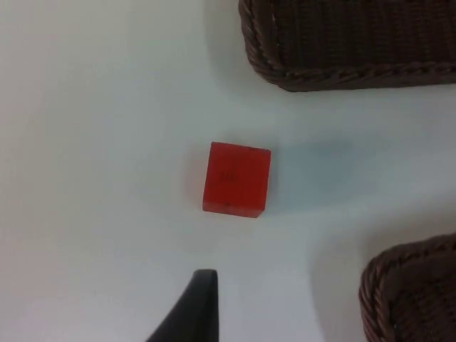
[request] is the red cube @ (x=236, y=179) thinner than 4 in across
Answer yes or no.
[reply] yes
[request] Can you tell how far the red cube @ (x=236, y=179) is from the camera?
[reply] 338 mm from the camera.
